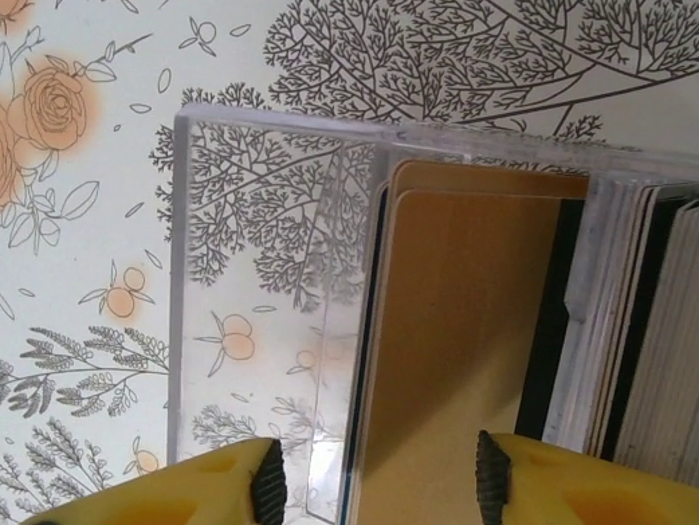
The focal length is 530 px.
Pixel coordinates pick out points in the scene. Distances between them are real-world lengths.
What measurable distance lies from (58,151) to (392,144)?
116 millimetres

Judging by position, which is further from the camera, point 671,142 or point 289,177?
point 289,177

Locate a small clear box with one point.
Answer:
[251, 341]

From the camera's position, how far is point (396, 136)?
5.42 inches

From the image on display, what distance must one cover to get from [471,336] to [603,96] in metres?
0.07

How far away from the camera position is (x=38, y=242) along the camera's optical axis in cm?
19.0

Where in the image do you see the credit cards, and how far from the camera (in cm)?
(466,382), 9.3 cm

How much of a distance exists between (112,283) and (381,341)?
0.13 m

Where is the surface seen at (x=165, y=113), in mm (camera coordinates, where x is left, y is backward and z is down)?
(56, -161, -45)

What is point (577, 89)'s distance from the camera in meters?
0.12

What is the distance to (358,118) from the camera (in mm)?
141

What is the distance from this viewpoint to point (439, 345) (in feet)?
0.29

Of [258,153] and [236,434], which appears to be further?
[236,434]

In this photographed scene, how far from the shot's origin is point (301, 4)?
140mm

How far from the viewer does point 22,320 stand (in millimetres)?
202

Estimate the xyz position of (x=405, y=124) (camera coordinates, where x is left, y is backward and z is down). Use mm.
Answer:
(-15, -136, -36)

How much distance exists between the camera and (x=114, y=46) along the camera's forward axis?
6.41 inches

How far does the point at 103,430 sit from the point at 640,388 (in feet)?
0.61

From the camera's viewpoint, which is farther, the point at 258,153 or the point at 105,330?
the point at 105,330
